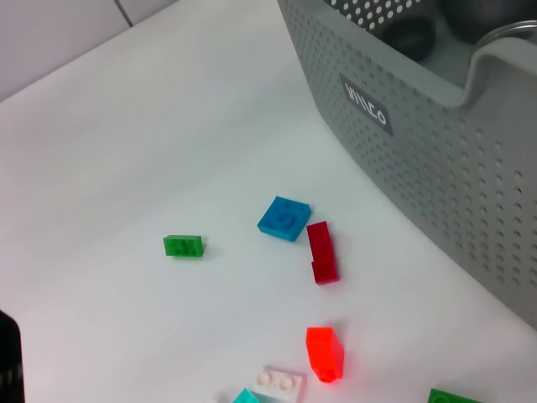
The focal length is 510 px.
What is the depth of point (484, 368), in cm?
29.0
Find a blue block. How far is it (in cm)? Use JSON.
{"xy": [284, 217], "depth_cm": 40.0}
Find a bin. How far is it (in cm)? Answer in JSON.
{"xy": [436, 167], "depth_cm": 26.5}
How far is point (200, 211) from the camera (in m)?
0.45
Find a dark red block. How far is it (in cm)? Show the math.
Pixel: (322, 253)
Opposite edges: (312, 254), (334, 251)
Span in the image = √((334 − 312)² + (254 − 251)²) = 22 px
Real span ≈ 1.6 cm
Depth = focal length × real span / span in the image = 510 × 1.6 / 22 = 37.1 cm
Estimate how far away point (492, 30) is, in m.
0.42
